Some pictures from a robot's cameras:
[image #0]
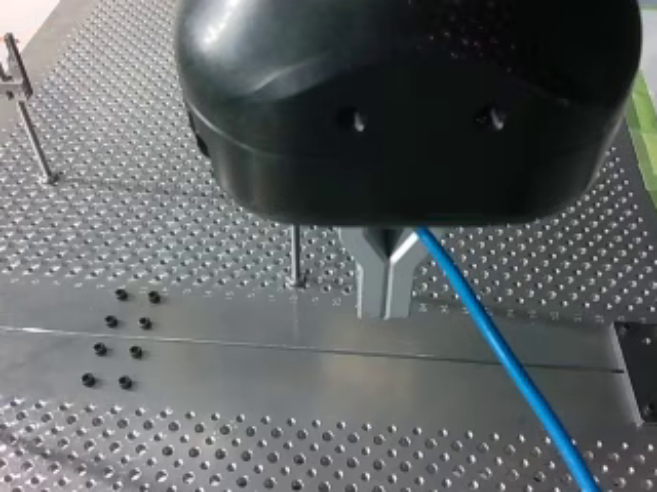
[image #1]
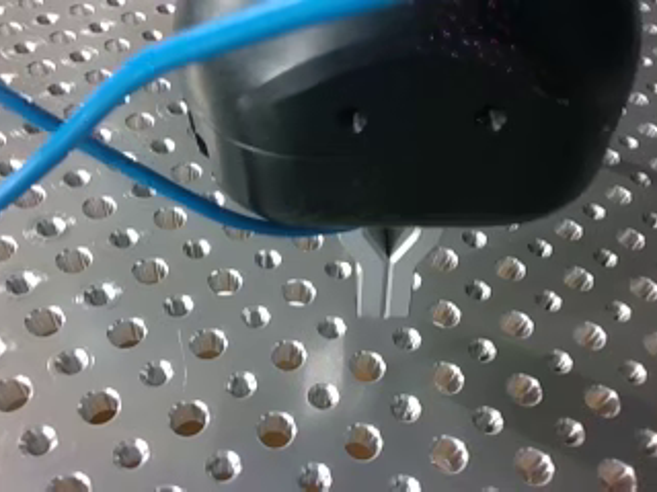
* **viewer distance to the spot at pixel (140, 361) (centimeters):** 15.1
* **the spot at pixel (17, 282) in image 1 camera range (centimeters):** 16.1
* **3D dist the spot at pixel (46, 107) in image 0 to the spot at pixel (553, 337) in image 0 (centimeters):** 64.0
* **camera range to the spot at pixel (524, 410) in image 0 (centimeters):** 50.1
